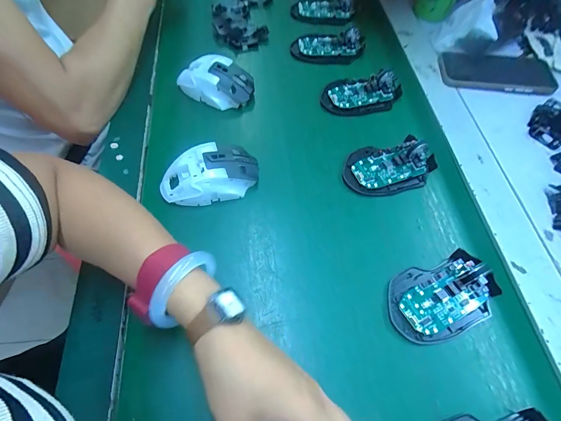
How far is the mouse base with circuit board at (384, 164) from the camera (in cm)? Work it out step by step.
Opposite edges: (343, 181), (434, 156)
Actual size across the line of sight ~ 11.8 cm
Size in pixels = sqrt((434 - 343)**2 + (181 - 156)**2) = 94 px
Focal length ~ 310 px
Depth = focal length * actual size / size in pixels = 310 * 11.8 / 94 = 38.9 cm
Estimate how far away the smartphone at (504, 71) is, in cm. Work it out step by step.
Opposite edges: (439, 69), (554, 77)
Actual size across the line of sight ~ 17.7 cm
Size in pixels = sqrt((554 - 439)**2 + (77 - 69)**2) = 115 px
Depth = focal length * actual size / size in pixels = 310 * 17.7 / 115 = 47.7 cm
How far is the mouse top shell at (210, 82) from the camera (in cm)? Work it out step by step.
Opposite edges: (176, 82), (254, 82)
Actual size across the line of sight ~ 11.1 cm
Size in pixels = 254 - 176 = 78 px
Depth = focal length * actual size / size in pixels = 310 * 11.1 / 78 = 44.1 cm
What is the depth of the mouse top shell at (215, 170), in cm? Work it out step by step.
Opposite edges: (159, 186), (258, 165)
Actual size across the line of sight ~ 12.0 cm
Size in pixels = sqrt((258 - 159)**2 + (186 - 165)**2) = 101 px
Depth = focal length * actual size / size in pixels = 310 * 12.0 / 101 = 36.8 cm
